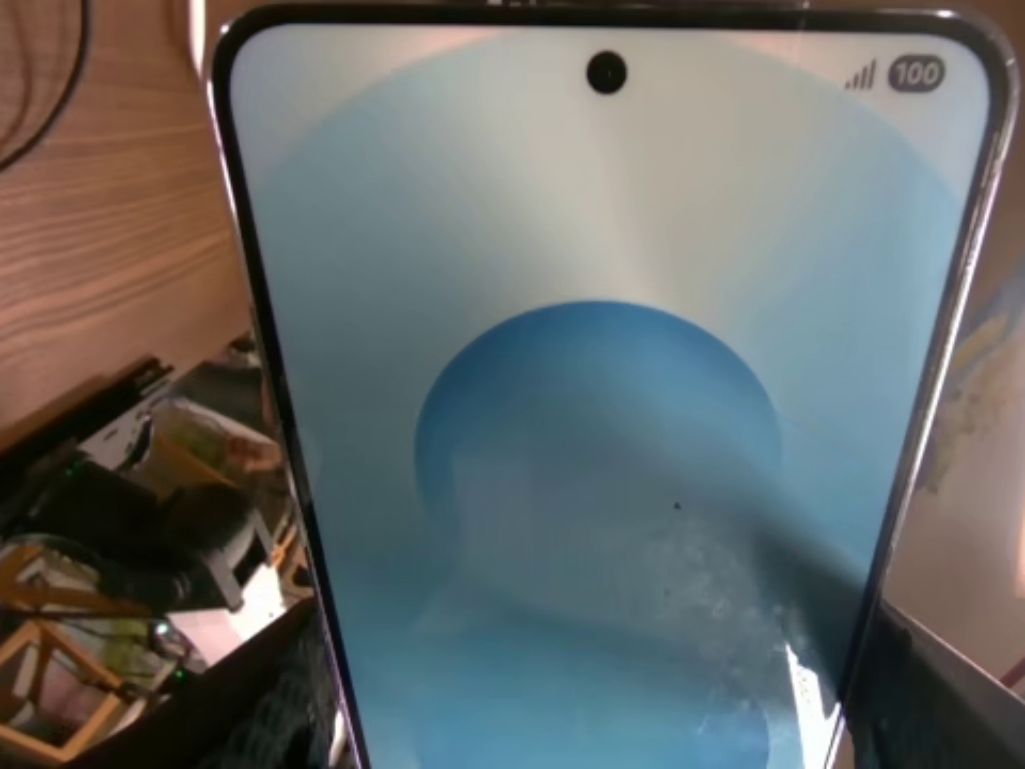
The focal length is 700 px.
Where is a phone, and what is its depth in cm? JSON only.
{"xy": [611, 216], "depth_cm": 6.8}
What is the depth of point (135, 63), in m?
0.365
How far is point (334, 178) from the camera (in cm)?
6.7
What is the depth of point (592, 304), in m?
0.072
